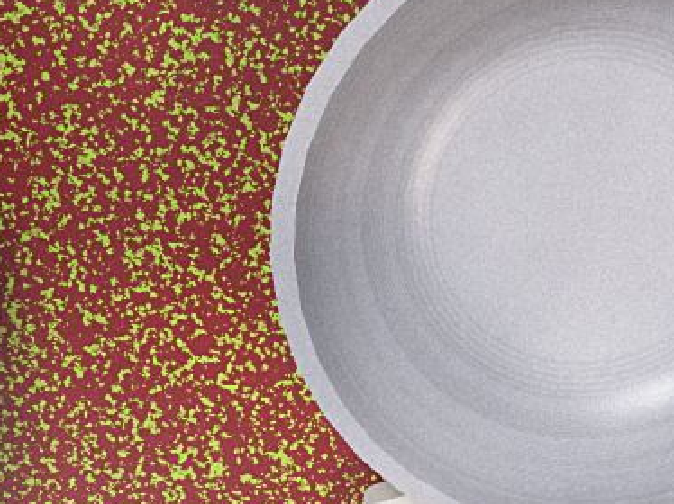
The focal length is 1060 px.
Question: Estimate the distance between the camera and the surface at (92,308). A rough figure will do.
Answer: 7 inches

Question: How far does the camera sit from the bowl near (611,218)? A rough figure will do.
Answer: 6 inches

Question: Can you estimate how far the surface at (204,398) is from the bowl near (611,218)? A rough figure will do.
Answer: 3 inches

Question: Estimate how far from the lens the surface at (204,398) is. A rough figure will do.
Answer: 7 inches

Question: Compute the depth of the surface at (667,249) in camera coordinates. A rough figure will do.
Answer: 6 inches

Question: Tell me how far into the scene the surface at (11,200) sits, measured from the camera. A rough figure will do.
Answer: 6 inches

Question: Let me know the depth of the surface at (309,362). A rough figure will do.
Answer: 6 inches

